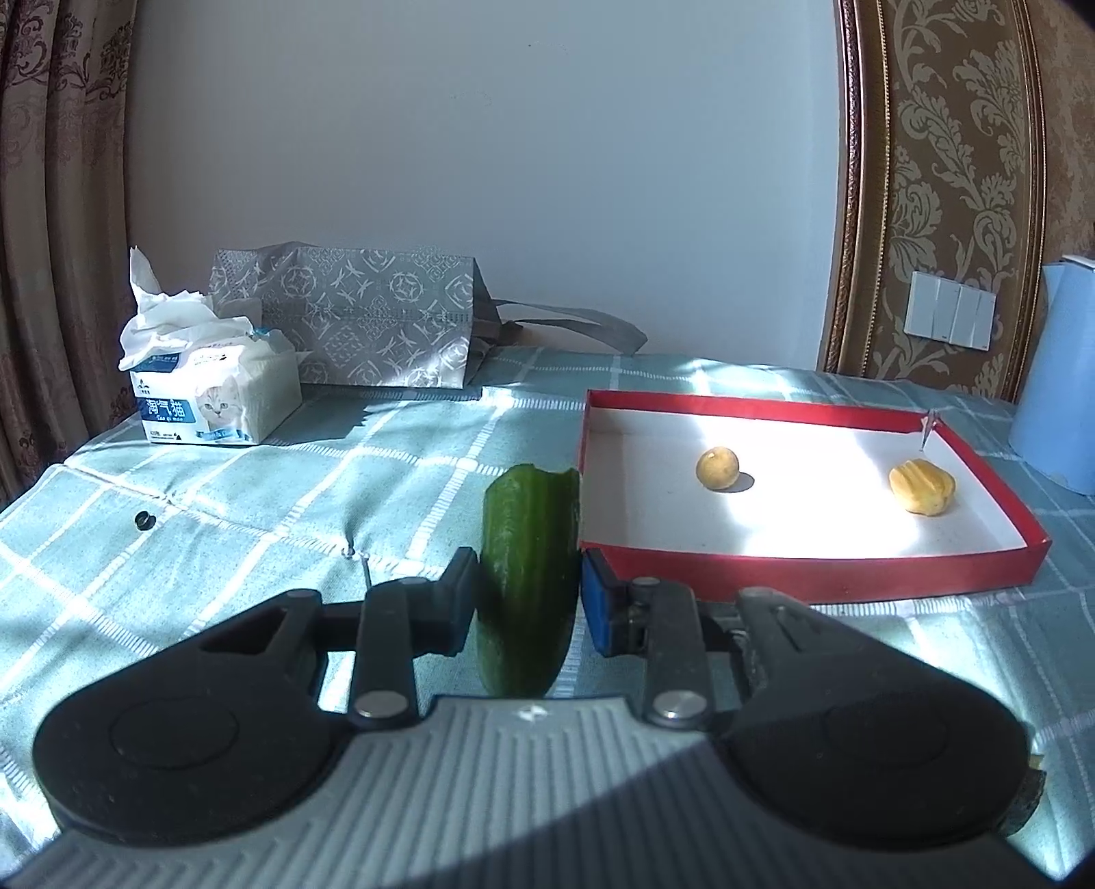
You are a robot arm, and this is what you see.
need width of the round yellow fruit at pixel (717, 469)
2.8 cm
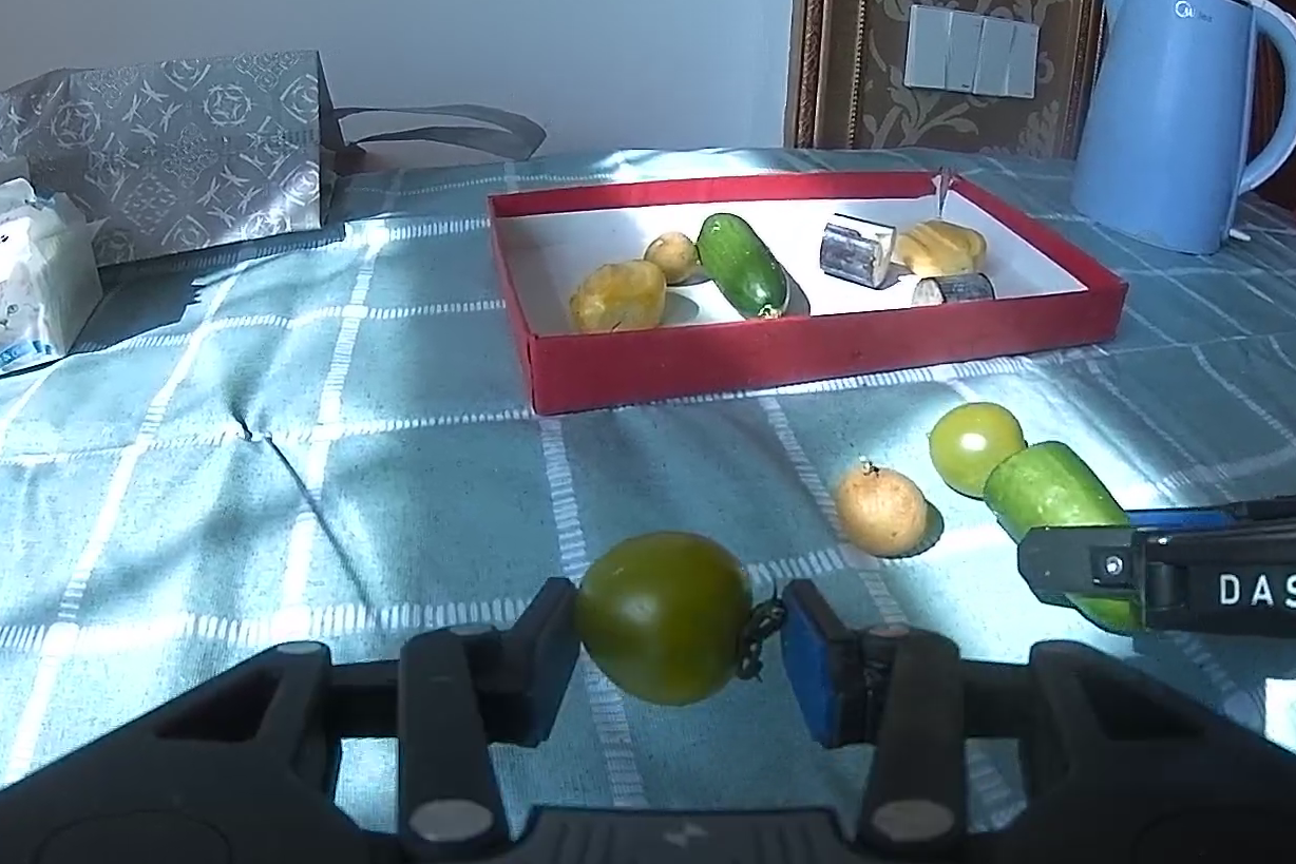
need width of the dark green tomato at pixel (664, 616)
3.2 cm
